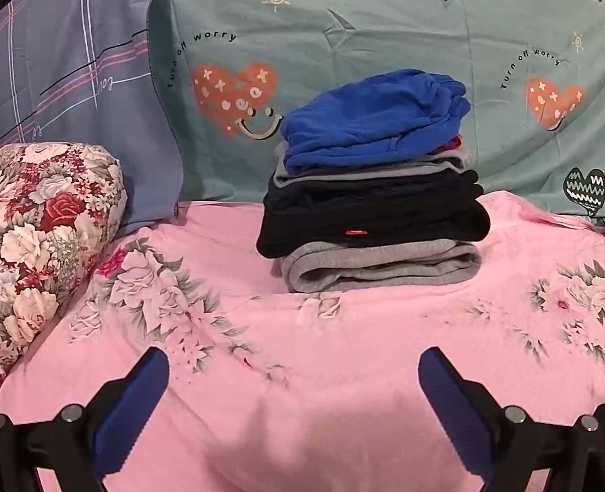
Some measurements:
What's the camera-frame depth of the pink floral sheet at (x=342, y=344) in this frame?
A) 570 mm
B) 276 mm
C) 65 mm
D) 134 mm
B
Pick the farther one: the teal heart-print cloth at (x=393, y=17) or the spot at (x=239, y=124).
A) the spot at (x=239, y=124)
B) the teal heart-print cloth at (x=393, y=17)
A
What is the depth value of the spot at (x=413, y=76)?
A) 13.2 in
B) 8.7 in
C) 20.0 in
A
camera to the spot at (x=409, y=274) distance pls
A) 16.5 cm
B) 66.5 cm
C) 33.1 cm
C
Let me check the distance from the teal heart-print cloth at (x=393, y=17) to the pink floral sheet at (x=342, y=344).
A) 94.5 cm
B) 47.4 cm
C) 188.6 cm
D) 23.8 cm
B
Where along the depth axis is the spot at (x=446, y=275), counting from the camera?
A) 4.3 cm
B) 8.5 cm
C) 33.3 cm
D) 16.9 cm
C
